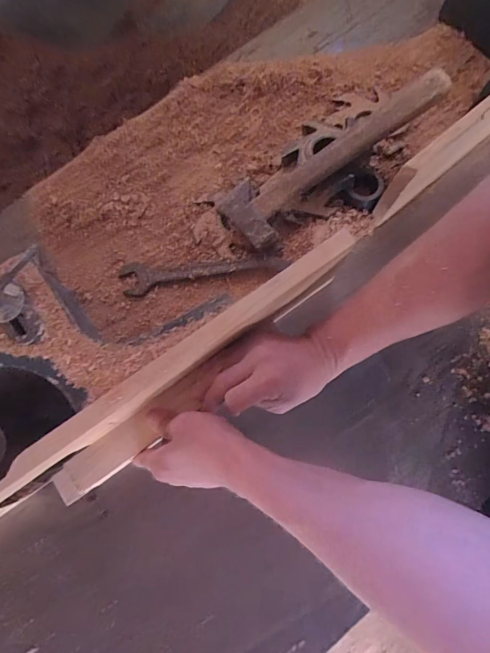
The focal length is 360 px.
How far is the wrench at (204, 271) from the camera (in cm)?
47.1
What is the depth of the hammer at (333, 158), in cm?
45.2
